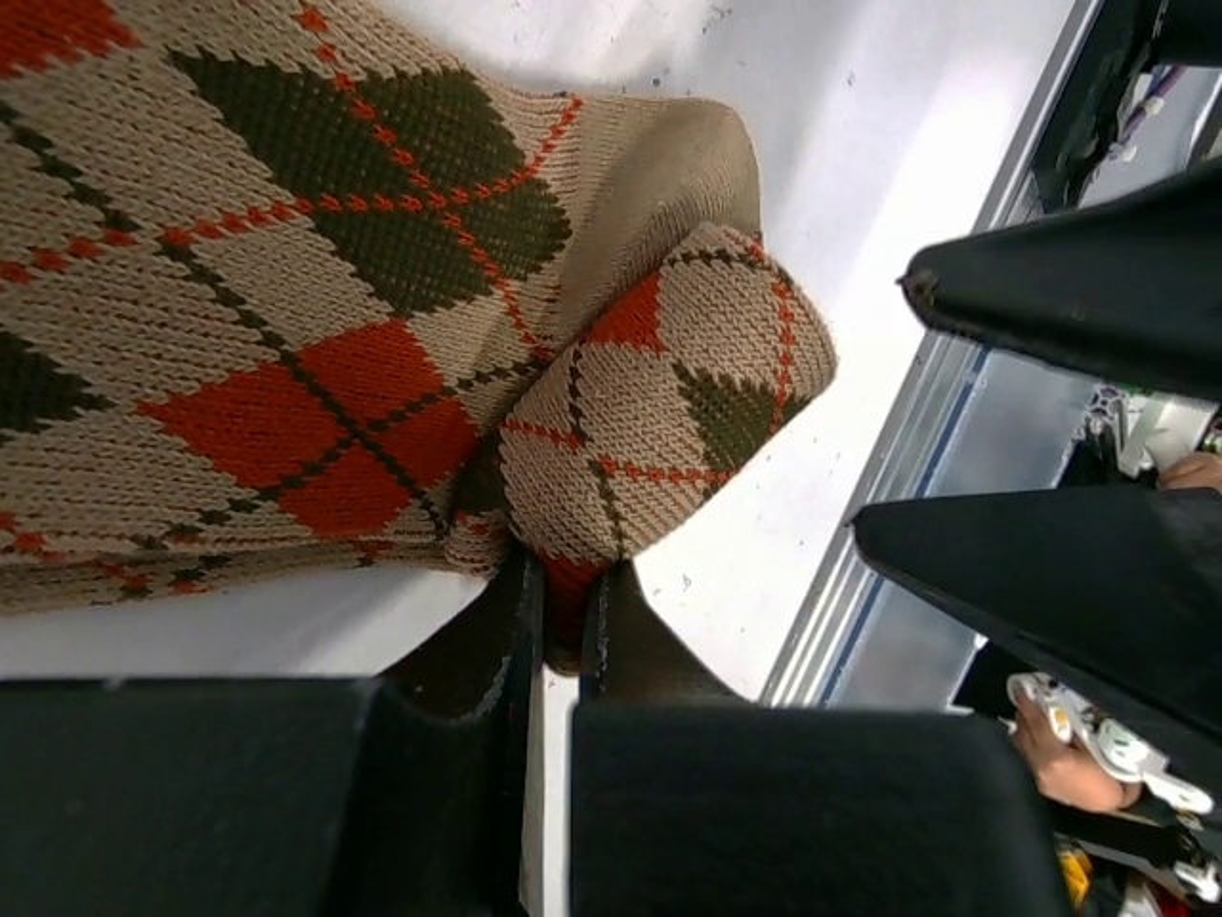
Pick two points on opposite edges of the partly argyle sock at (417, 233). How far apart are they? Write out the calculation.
Real size: about 8.3 cm
Opposite edges: (417, 37), (417, 562)
Apparent size = 562 - 37 = 525 px
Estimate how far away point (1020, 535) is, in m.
0.149
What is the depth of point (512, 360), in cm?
12.9
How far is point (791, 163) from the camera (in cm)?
18.5
